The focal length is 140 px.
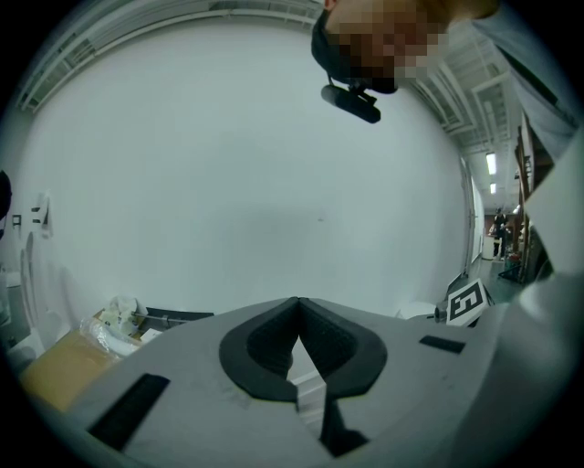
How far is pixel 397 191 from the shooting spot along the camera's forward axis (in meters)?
0.62

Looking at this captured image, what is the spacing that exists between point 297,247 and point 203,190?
37.6 cm

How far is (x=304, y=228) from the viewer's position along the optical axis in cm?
48.9

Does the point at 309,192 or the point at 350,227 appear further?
the point at 350,227

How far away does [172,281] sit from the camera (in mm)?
370

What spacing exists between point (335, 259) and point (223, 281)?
1.380 ft

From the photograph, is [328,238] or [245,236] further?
[328,238]

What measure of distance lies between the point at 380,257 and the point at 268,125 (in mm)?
751

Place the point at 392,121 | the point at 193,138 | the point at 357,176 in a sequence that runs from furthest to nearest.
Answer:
the point at 392,121
the point at 357,176
the point at 193,138

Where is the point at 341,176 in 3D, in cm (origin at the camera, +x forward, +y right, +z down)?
(52.6, 19.7, -23.1)

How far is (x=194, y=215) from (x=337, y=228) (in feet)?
1.67

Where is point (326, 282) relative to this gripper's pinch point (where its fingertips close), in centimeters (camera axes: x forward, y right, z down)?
(41.1, 12.1, 14.4)

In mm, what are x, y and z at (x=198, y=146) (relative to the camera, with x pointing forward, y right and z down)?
(378, -332, -302)

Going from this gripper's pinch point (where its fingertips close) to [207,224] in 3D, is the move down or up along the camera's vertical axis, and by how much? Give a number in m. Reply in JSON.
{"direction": "up", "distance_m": 0.082}

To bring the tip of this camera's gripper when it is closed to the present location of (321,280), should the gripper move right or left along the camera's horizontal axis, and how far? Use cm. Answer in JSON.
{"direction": "right", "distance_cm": 10.1}

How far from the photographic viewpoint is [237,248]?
1.414ft

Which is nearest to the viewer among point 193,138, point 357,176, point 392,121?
point 193,138

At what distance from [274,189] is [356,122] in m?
0.57

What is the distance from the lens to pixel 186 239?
0.39 metres

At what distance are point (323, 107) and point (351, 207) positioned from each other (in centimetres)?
48.5

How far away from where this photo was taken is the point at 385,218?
0.60 metres

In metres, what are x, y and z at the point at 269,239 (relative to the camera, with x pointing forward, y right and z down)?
(0.458, -0.081, 0.023)

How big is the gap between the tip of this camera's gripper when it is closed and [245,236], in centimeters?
36.8

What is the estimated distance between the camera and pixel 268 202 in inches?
17.82

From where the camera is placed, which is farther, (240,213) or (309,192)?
(309,192)

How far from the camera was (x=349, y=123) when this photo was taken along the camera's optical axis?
21.03 inches

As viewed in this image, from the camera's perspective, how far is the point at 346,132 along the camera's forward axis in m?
0.53
